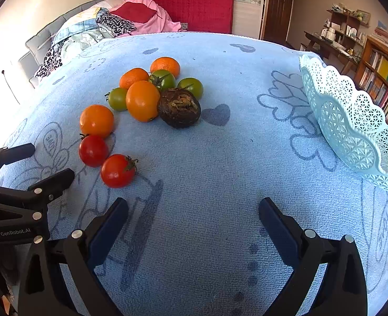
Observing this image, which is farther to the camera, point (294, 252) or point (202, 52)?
point (202, 52)

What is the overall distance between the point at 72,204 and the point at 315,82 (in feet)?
0.768

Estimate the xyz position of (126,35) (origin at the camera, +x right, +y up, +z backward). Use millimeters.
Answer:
(-517, 930, -885)

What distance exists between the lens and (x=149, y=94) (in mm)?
142

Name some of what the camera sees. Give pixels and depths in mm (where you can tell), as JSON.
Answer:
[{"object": "pale blue lattice basket", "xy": [351, 119]}, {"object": "dark brown fruit", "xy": [179, 108], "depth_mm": 135}]

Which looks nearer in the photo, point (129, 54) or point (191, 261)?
point (191, 261)

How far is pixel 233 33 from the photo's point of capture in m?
2.349

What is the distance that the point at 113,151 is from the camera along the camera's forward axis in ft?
0.458

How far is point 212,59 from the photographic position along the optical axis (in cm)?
25.3

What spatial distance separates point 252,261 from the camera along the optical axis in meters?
0.088

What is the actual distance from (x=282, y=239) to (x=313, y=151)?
0.110 metres

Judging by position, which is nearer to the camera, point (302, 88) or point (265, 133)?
point (265, 133)

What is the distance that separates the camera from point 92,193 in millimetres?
116

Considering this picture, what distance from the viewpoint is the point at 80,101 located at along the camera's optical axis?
0.190m

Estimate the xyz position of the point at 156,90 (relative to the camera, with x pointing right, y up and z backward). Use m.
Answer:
(-0.037, 0.066, -0.148)

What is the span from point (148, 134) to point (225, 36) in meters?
0.442

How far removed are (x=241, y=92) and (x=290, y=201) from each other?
0.474 feet

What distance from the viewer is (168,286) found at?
0.261 feet
